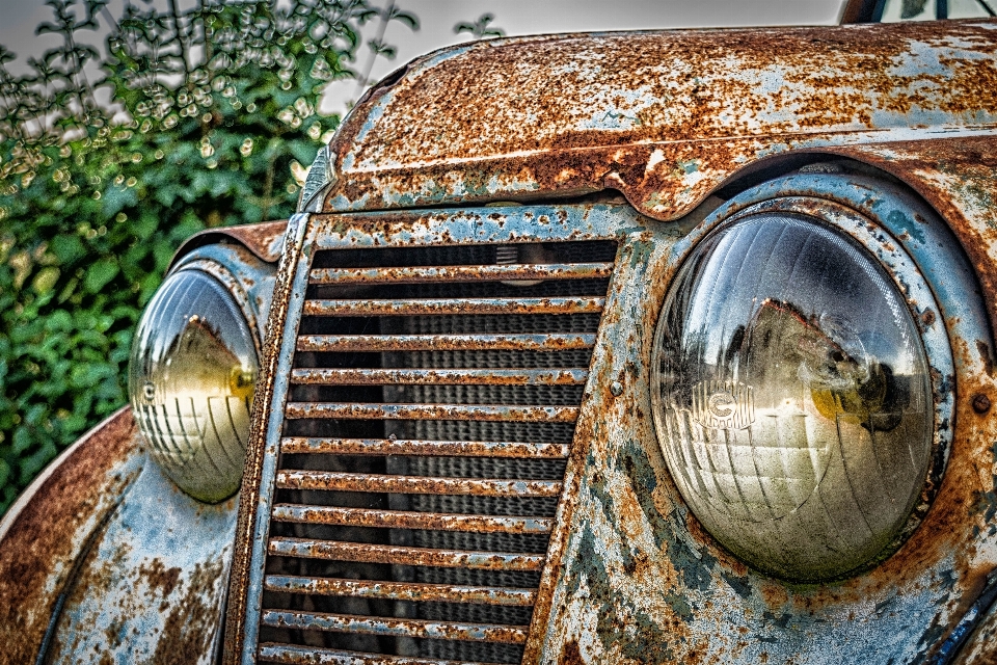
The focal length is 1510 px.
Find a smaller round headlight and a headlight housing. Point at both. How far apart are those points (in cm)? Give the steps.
Smaller round headlight: pixel (195, 383), depth ≈ 117.1 cm
Headlight housing: pixel (799, 389), depth ≈ 85.9 cm
Gap across the image ≈ 40.6 cm
Depth gap = 117.1 − 85.9 = 31.2 cm
Distance = √(gap across the image² + depth gap²) = √(40.6² + 31.2²) = 51.2 cm
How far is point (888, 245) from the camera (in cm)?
85.1
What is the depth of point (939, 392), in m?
0.830
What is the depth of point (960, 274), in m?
0.836
